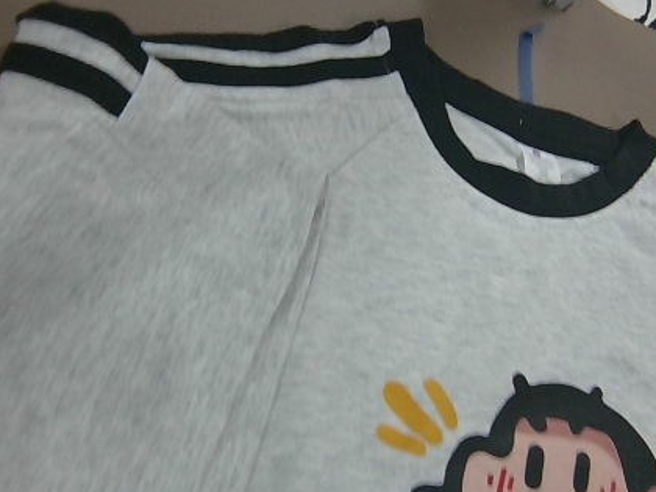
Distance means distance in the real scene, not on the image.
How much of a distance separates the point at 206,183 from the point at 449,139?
0.431 ft

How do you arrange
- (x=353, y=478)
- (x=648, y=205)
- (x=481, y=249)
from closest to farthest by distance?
(x=353, y=478)
(x=481, y=249)
(x=648, y=205)

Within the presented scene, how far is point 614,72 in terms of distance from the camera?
0.453 meters

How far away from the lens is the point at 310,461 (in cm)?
27.1

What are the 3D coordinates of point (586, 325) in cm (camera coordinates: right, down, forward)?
(12.9, 4.0, 35.7)

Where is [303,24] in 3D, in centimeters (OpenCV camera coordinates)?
(-1.2, -10.8, 35.5)

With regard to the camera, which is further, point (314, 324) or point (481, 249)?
point (481, 249)

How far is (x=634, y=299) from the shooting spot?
0.380 metres

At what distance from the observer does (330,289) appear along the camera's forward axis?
0.302 meters

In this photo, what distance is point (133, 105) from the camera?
29.5cm

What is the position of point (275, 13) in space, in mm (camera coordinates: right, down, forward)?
(-25, -111, 350)

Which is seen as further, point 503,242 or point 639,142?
point 639,142

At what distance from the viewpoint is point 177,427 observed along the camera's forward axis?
253 mm

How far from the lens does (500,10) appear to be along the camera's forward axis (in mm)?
424

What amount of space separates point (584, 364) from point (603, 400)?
0.063 feet

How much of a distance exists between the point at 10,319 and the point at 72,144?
71 mm

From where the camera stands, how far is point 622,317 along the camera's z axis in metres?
0.370

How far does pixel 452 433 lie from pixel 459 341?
4.1cm

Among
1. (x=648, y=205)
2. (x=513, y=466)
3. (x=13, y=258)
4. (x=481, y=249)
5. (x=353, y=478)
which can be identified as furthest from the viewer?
(x=648, y=205)

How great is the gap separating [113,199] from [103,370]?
6.6 cm

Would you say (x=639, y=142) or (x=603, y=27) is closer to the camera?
(x=639, y=142)

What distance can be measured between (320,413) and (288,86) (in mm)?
146

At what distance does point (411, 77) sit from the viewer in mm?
362
